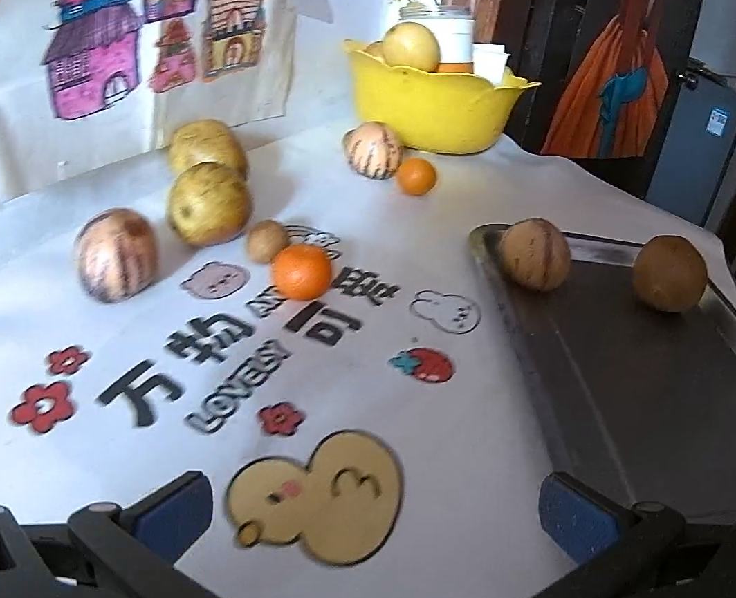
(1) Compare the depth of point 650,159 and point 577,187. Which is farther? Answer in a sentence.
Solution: I'd go with point 650,159.
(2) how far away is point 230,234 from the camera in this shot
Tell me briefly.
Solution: 30.0 cm, roughly.
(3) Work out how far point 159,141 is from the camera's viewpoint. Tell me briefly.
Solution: Maybe 35.3 cm.
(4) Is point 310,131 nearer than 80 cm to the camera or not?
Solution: yes
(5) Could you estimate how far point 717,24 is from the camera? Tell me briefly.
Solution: Looks like 163.7 cm.
